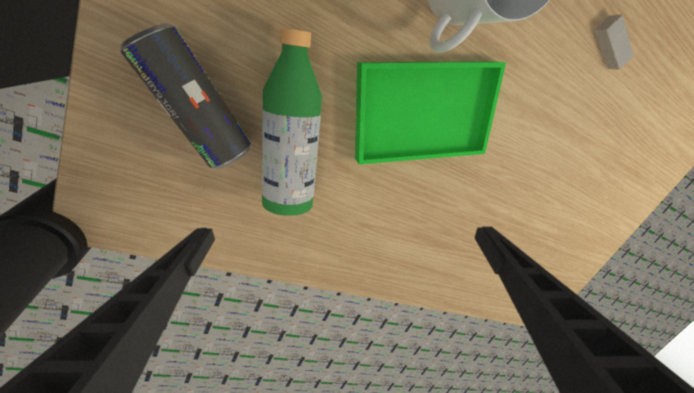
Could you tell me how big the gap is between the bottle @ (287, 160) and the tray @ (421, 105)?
1.9 inches
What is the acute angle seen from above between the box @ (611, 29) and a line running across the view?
45°
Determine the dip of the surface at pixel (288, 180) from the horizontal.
6°
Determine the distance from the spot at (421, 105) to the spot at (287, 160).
7.6 inches
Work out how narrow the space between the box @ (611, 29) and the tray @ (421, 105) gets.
5.9 inches
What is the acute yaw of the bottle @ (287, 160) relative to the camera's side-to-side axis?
82°
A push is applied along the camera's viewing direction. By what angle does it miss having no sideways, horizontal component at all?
31°
